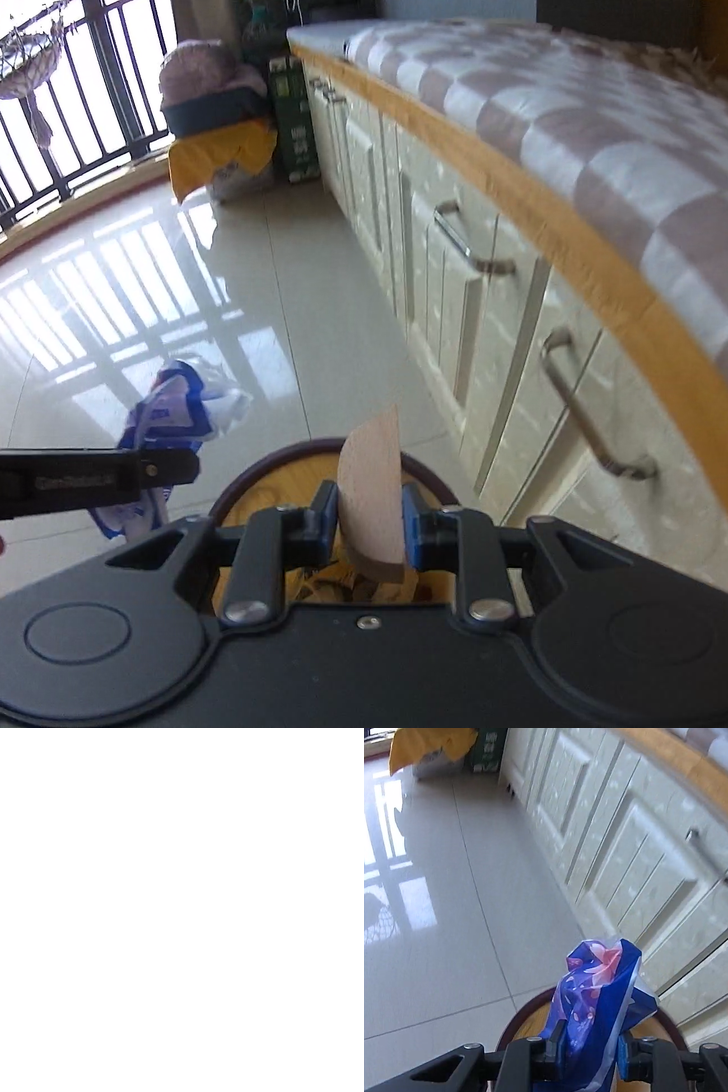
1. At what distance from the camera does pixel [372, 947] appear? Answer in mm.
It's roughly 594 millimeters from the lens.
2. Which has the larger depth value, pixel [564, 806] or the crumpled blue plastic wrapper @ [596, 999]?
That's pixel [564, 806].
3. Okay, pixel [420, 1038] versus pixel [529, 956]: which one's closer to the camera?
It looks like pixel [420, 1038] is nearer.
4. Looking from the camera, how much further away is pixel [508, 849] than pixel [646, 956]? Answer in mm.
It's 404 millimeters deeper.
